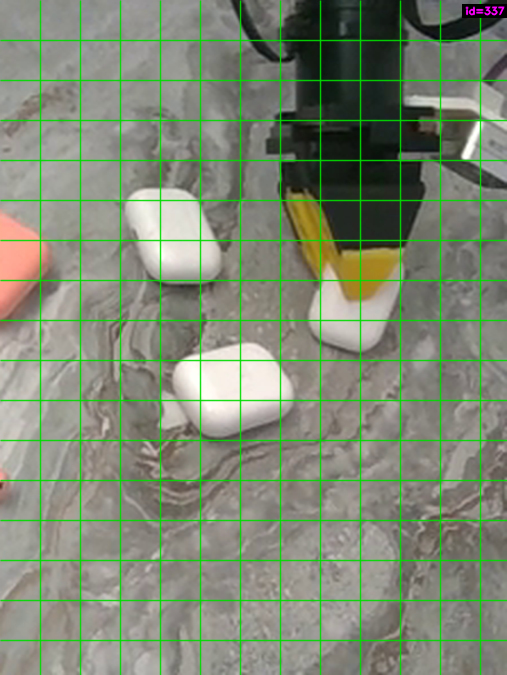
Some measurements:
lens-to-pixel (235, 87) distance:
0.62m.
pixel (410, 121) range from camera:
0.45m.
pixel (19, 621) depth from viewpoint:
0.34m.
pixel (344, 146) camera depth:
0.45m.
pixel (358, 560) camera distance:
0.42m.
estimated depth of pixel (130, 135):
0.54m.
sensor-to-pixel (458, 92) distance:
0.77m.
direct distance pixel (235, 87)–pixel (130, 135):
0.11m.
